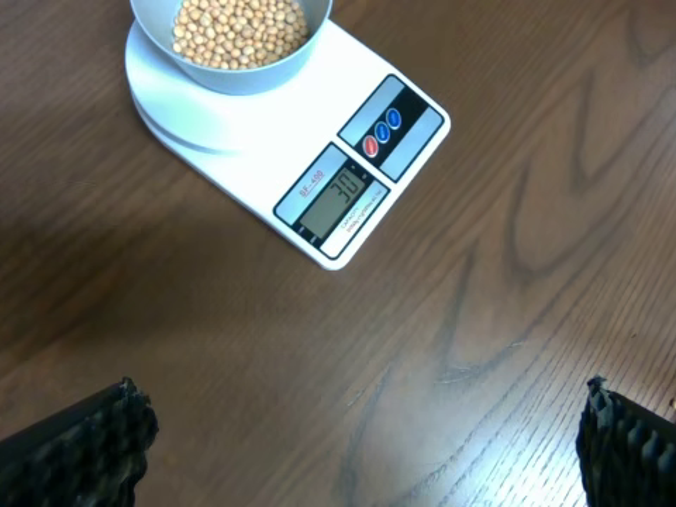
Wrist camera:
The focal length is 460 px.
viewer distance to point x=280, y=341 (cm):
32
point x=200, y=203 to point x=331, y=211 straight line (cm):
10
camera-to-point x=675, y=309 distance (cm):
34
dist point x=280, y=341 to point x=135, y=80 (cm):
20
